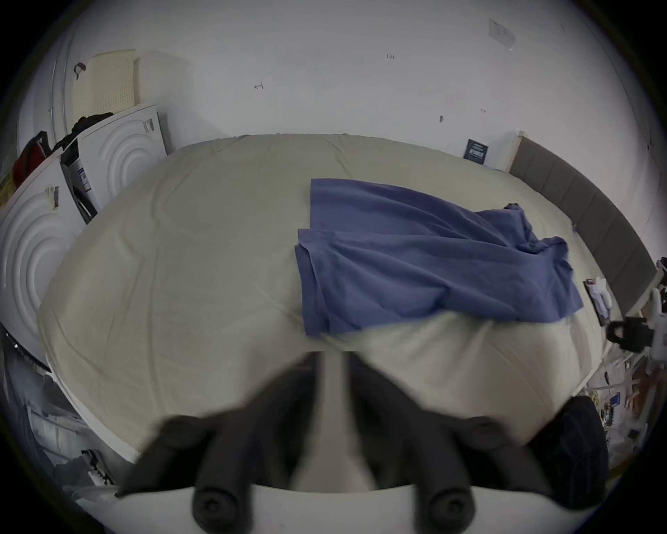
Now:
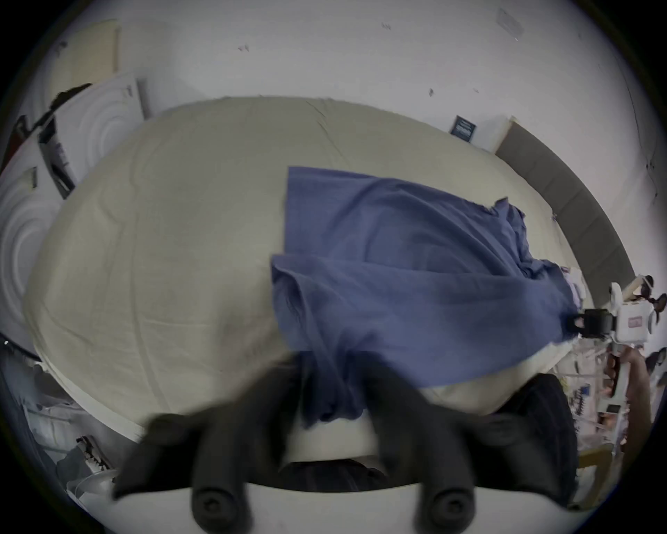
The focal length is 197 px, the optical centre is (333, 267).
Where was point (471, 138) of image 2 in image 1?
[484, 160]
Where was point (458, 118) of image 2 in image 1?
[470, 142]
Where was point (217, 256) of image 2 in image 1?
[235, 298]
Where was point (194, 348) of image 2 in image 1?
[208, 394]
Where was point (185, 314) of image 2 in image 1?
[199, 358]
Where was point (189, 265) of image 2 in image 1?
[205, 306]
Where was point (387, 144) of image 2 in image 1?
[406, 175]
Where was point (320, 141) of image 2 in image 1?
[339, 176]
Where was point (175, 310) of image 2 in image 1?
[188, 353]
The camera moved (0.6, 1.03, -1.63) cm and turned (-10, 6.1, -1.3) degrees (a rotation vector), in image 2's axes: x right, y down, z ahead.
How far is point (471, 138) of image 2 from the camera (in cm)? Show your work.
Match in image 1: (484, 160)
Lens distortion: too large to triangulate
Depth by eye ≈ 91.1 cm
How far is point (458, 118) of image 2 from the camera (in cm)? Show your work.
Match in image 1: (470, 142)
Lens distortion: too large to triangulate
Depth by eye ≈ 81.6 cm
